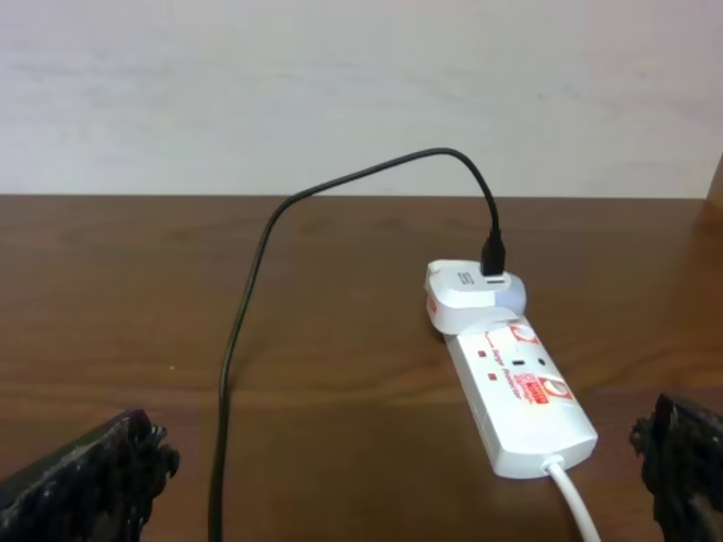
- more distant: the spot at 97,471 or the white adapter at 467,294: the white adapter at 467,294
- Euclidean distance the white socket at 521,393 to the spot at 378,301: 15.7cm
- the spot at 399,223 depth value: 54.6cm
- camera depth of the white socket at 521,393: 29.9cm
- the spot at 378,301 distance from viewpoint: 42.1cm
